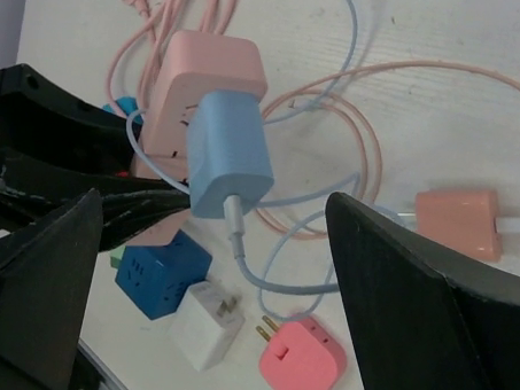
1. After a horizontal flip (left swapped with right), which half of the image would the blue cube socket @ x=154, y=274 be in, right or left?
right
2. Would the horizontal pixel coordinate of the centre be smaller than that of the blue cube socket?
no
